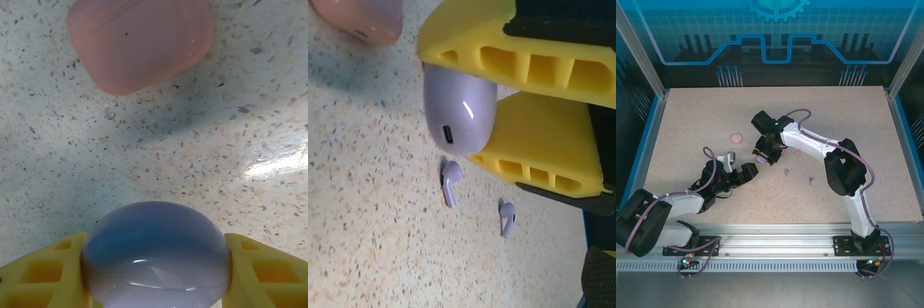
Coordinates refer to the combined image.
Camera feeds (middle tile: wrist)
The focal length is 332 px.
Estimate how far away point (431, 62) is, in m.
0.104
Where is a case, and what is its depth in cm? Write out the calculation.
Position in the image: (459, 109)
Opposite edges: (424, 109), (496, 109)
Size in the image = 496 - 424 = 72 px
Physical size ≈ 2.4 cm
Depth = focal length × physical size / size in the image = 332 × 2.4 / 72 = 11.1 cm
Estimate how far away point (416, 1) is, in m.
0.244
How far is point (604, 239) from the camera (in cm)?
68.0
